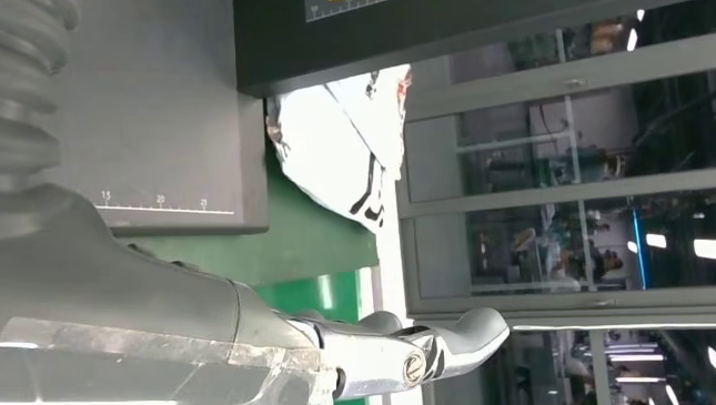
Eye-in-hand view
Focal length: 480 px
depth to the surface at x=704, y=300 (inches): 81.3
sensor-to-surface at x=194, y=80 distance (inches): 18.3
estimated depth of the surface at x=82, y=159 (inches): 14.1
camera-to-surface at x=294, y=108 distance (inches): 22.4
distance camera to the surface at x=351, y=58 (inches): 18.1
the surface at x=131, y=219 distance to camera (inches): 15.3
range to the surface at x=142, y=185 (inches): 15.7
